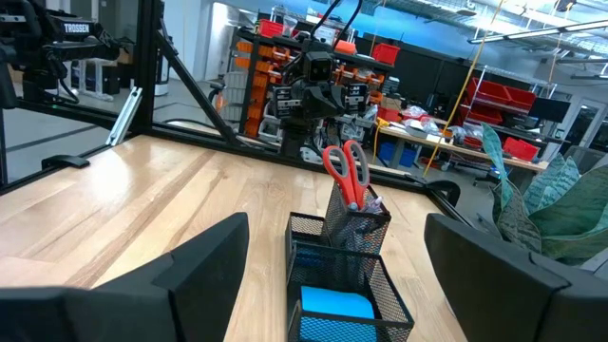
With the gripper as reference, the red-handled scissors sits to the right.
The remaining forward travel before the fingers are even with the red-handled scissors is 27.1 centimetres.
